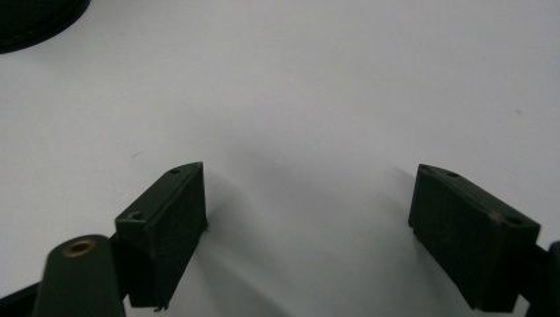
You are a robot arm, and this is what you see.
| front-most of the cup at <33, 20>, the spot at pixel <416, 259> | the spot at pixel <416, 259> |
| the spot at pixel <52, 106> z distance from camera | 5 inches |
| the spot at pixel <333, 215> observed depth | 4 inches |
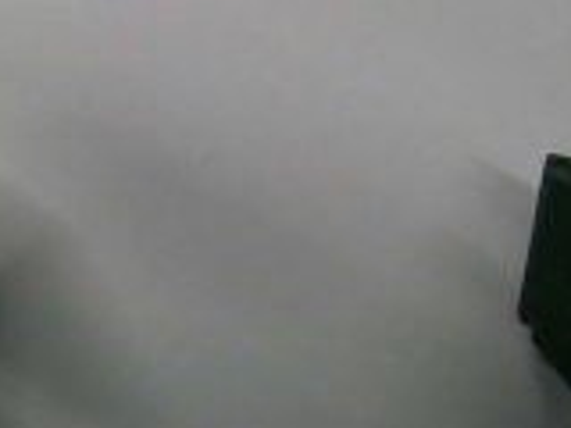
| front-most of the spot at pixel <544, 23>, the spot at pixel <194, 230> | the spot at pixel <194, 230> |
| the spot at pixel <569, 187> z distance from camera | 3 inches |
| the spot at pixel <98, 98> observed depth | 5 inches |
